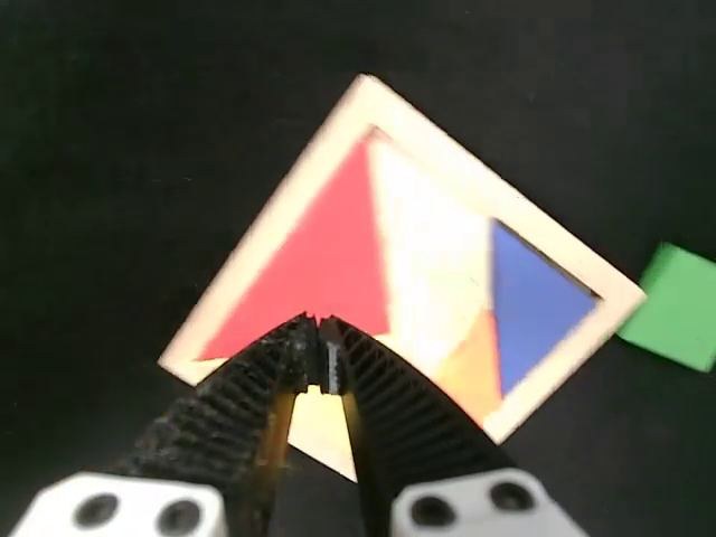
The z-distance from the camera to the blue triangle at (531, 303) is 7.1 inches.
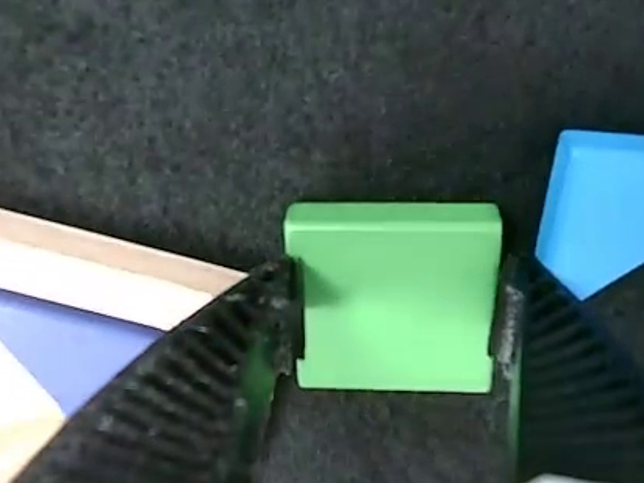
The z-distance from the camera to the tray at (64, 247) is 4.8 inches.
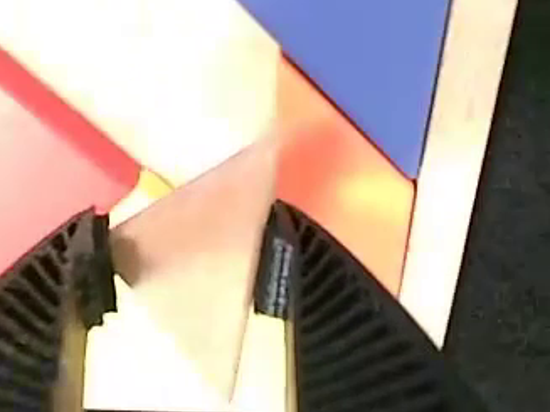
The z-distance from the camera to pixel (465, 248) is 6.2 inches.
